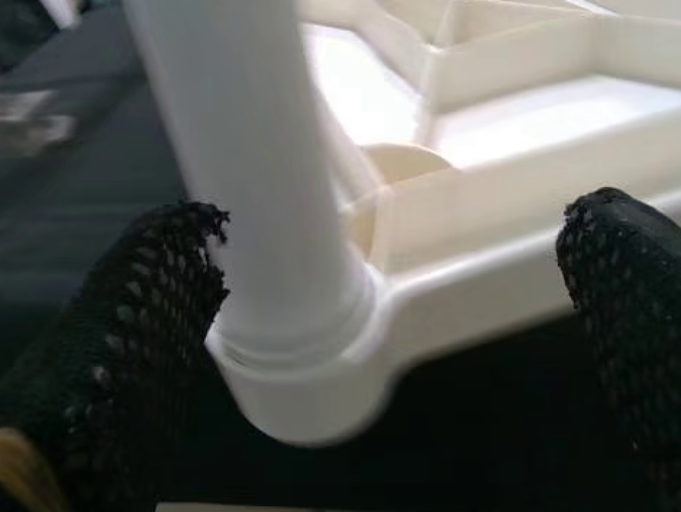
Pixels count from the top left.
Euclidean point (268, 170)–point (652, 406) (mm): 106
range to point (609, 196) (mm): 93
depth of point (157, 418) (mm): 72
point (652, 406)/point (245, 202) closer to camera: point (652, 406)
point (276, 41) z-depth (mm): 139
